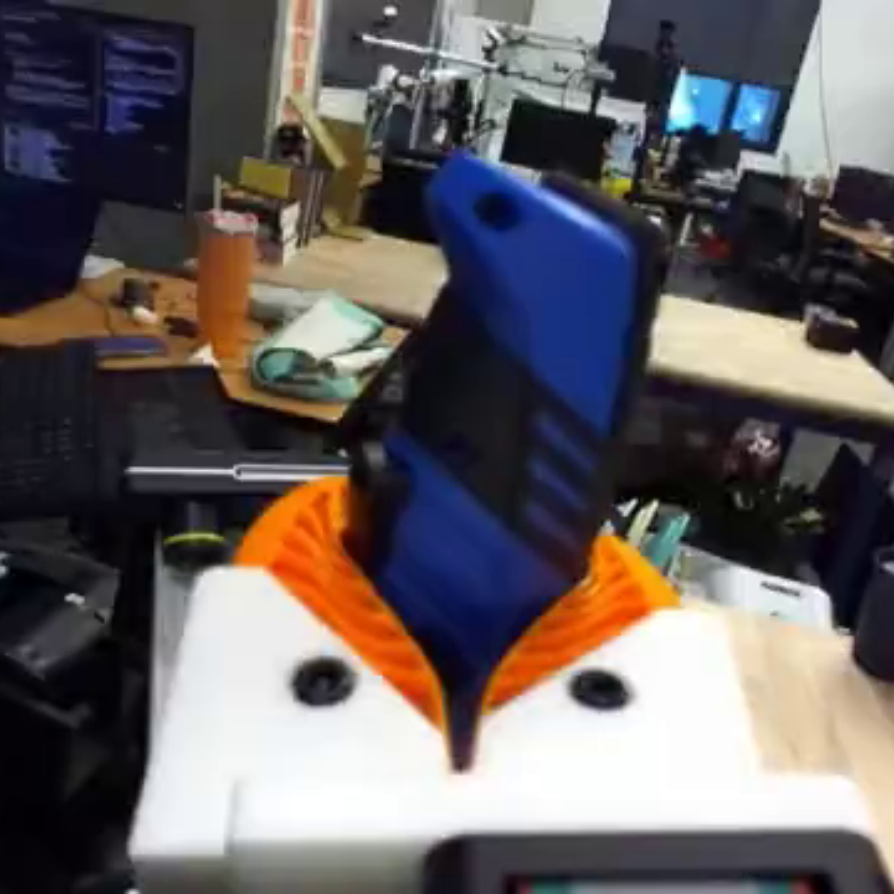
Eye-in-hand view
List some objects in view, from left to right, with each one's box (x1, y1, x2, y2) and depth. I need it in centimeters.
- orange cup: [196, 211, 256, 360], 155.6 cm
- teal cloth: [251, 296, 382, 402], 155.3 cm
- black computer monitor: [666, 67, 735, 134], 628.5 cm
- black office chair: [725, 171, 795, 281], 577.3 cm
- black computer monitor: [730, 82, 787, 151], 625.6 cm
- black office chair: [787, 194, 869, 313], 554.0 cm

